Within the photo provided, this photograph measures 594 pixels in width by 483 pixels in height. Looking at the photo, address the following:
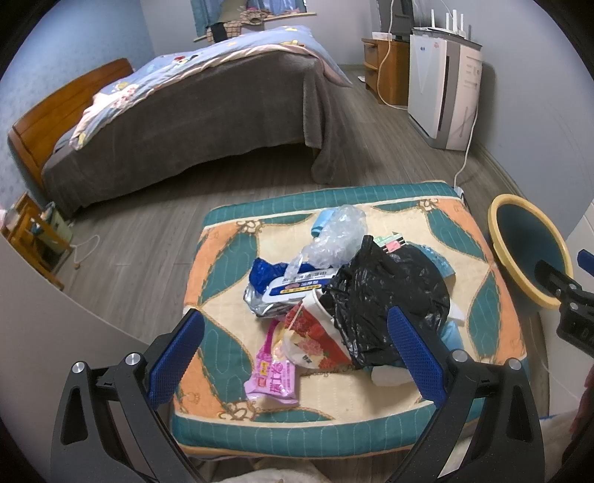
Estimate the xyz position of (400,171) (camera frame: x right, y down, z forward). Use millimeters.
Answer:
(412, -296, 814)

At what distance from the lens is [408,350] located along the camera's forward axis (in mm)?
81

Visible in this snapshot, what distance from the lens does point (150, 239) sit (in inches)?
30.48

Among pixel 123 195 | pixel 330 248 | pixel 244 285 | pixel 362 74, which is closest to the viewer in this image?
pixel 330 248

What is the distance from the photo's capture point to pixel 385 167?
83.9cm

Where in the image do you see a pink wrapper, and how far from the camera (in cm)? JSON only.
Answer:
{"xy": [274, 375], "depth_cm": 23.2}

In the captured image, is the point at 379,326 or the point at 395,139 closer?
the point at 379,326

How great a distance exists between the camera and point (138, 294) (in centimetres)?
62.5

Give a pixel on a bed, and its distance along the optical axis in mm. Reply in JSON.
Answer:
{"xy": [208, 112], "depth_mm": 660}

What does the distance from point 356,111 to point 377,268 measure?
1385 millimetres

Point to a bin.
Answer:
(527, 249)

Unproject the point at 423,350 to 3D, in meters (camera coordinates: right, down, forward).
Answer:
(0.047, 0.039, 0.070)

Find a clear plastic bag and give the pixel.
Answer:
[334,238]

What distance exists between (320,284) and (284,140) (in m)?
0.62

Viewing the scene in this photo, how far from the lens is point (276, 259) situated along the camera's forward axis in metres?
0.35

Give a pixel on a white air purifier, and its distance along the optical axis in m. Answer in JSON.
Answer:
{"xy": [441, 93], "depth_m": 0.682}

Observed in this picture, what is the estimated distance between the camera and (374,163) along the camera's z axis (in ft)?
2.82

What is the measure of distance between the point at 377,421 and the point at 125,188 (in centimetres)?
132.0

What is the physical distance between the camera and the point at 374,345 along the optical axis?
17.6 centimetres

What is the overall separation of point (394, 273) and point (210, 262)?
28.3 cm

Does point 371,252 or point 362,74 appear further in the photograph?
point 362,74

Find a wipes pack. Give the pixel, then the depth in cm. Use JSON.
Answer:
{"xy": [293, 286], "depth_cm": 27.5}

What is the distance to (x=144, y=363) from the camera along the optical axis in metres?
0.06
